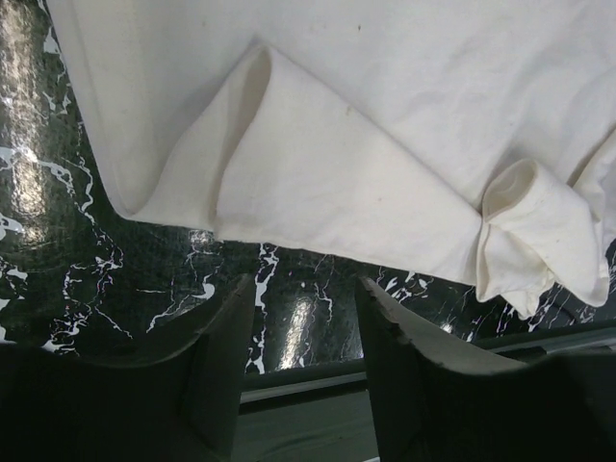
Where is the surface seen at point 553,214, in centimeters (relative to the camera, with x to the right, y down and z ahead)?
(17.5, -1.5, 26.6)

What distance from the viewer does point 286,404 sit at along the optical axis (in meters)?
0.317

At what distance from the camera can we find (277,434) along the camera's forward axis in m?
0.329

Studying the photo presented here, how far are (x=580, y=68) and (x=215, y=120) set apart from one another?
25.7 cm

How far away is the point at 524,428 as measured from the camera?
0.040 metres

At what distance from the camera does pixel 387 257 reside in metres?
0.255

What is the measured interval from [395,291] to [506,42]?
185 millimetres

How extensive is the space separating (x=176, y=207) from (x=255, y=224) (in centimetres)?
4.0

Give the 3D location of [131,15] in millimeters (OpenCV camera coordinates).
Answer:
(-70, -86, 146)

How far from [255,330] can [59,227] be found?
0.136 m

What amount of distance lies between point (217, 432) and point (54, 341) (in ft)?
0.528

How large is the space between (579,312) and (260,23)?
0.509m

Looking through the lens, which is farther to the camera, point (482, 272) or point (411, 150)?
point (482, 272)

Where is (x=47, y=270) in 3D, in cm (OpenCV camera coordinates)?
(-13.0, 1.8, 18.4)

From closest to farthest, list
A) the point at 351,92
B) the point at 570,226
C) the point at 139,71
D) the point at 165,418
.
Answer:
1. the point at 165,418
2. the point at 139,71
3. the point at 351,92
4. the point at 570,226

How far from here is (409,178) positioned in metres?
0.237

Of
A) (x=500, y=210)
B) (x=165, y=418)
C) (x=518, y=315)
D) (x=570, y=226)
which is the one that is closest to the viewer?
(x=165, y=418)

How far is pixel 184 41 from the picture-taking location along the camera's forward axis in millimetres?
158

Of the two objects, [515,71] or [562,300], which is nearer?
[515,71]

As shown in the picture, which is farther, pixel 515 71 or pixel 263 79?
pixel 515 71

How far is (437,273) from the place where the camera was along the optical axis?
28.4cm

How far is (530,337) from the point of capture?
1.467ft

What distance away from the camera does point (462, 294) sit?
0.340 metres
